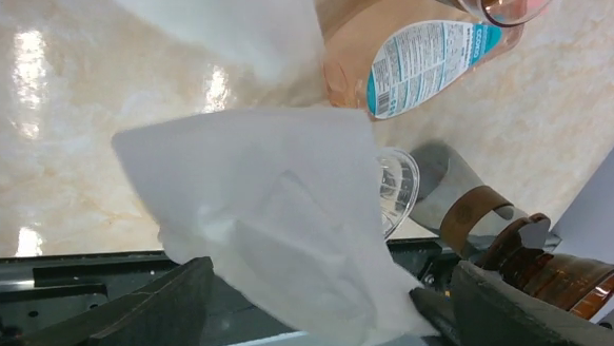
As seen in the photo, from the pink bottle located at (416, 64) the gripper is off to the left.
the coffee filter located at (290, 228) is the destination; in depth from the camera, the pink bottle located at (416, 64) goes closer
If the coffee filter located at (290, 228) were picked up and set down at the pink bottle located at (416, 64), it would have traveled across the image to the right.
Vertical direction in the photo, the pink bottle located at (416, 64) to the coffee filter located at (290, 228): down.
